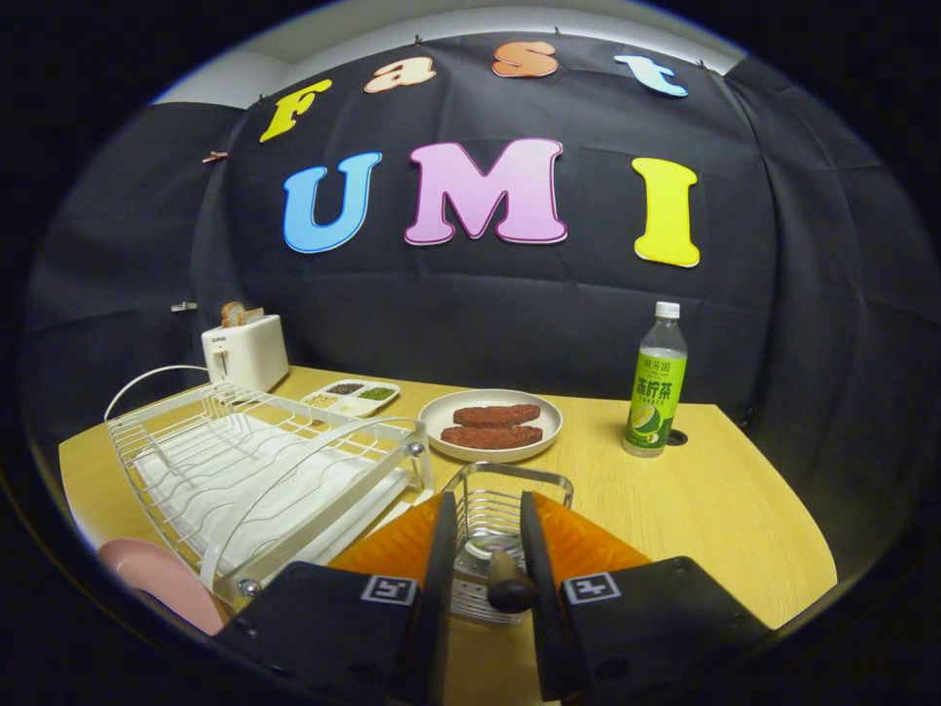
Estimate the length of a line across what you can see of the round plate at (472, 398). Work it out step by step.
Real size ~ 18.5 cm
Edges: (425, 426), (561, 426)
Apparent size = 561 - 425 = 136 px
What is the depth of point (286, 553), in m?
0.123
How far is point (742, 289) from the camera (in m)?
0.549
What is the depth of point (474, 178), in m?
0.562
